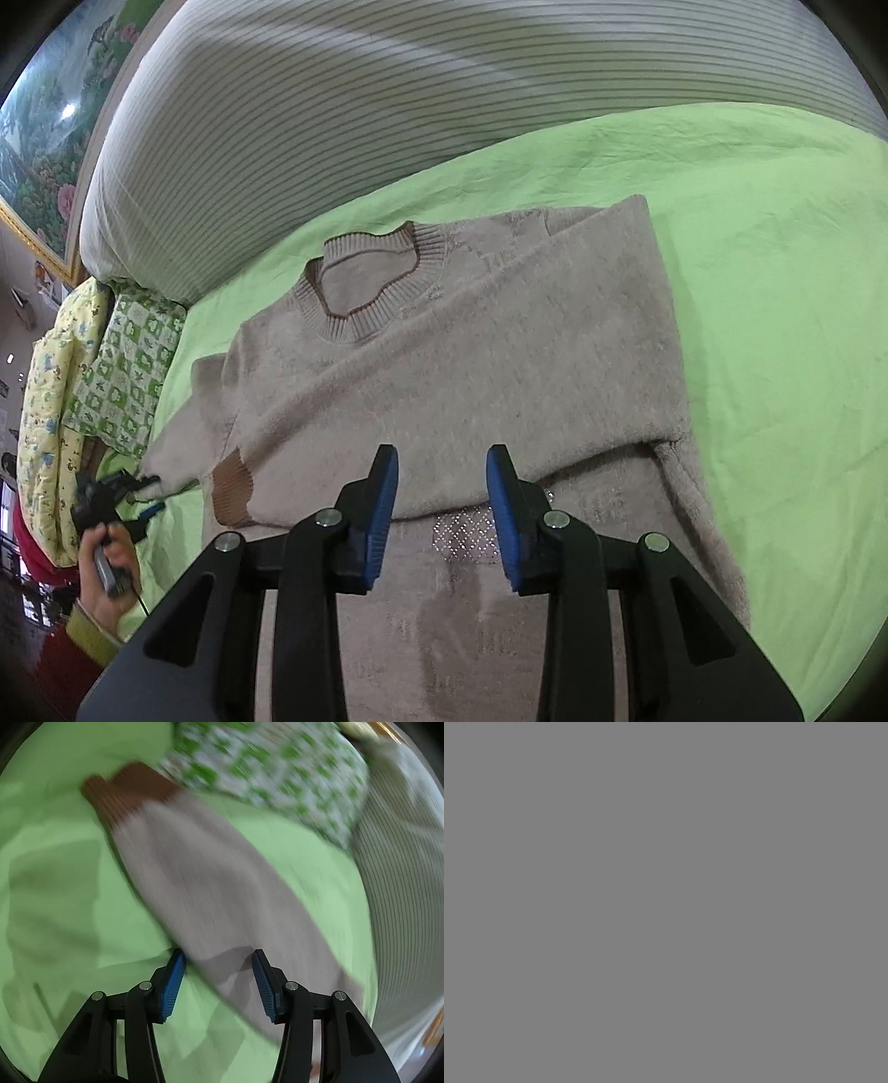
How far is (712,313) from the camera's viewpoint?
0.156 metres

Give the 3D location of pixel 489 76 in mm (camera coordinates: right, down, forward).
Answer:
(41, -251, 213)

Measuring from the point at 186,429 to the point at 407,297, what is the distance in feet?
1.270

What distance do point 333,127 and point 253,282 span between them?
0.229 meters

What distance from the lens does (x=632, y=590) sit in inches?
2.38

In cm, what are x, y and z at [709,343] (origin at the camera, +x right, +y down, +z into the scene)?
(15.2, -1.4, 15.1)

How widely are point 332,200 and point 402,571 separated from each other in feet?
1.169

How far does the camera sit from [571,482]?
16.2cm

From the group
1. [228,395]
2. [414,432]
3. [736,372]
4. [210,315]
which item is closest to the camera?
[736,372]

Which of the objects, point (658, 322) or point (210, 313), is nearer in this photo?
point (658, 322)

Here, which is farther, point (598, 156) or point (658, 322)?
point (598, 156)

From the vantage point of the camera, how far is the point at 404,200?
11.80 inches

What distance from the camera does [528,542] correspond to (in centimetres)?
7.2

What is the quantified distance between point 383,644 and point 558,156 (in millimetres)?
391

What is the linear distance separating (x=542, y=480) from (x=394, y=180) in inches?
12.05

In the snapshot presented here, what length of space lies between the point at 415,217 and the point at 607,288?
191 mm

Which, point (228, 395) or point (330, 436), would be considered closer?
point (330, 436)

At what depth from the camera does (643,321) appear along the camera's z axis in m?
0.166

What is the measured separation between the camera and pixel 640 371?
15.9 cm

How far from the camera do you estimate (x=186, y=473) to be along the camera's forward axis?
1.131 feet

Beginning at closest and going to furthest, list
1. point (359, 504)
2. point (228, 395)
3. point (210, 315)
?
point (359, 504) < point (228, 395) < point (210, 315)

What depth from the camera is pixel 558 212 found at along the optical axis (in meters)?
0.227

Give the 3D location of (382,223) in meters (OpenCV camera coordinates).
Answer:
(-0.058, -0.142, 0.311)
